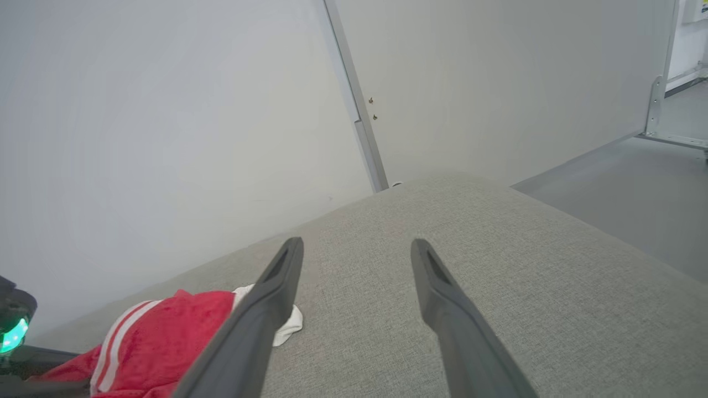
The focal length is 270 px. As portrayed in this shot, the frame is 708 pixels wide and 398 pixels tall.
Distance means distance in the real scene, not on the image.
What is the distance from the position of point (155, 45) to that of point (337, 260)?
46.5cm

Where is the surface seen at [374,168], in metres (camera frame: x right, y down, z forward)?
(0.054, -0.070, 0.649)

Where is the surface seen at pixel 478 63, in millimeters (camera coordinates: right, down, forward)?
(313, -334, 667)

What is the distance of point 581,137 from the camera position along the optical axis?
84.8 centimetres

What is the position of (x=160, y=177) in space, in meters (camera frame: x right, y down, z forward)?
(-0.351, -0.038, 0.496)

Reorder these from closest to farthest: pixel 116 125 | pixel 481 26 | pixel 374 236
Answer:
pixel 374 236 → pixel 116 125 → pixel 481 26

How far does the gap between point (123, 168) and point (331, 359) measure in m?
0.503

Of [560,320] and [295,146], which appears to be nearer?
[560,320]

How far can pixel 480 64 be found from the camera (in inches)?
26.35

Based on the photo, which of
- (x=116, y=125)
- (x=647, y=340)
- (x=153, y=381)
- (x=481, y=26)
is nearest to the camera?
(x=647, y=340)

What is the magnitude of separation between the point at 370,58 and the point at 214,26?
304 mm

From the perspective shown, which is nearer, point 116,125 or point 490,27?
point 116,125

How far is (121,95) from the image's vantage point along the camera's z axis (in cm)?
44.4

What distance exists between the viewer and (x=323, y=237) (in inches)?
14.63

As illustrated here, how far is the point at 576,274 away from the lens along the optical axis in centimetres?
20.2

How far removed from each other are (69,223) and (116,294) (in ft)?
0.544

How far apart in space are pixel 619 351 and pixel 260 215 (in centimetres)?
54.7

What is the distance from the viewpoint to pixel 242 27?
18.45 inches

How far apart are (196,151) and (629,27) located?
124.7cm

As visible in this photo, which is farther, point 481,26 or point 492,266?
point 481,26

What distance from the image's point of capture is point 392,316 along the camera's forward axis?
0.224 m

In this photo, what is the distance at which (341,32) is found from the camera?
0.551 metres

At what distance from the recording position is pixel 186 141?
0.493 meters
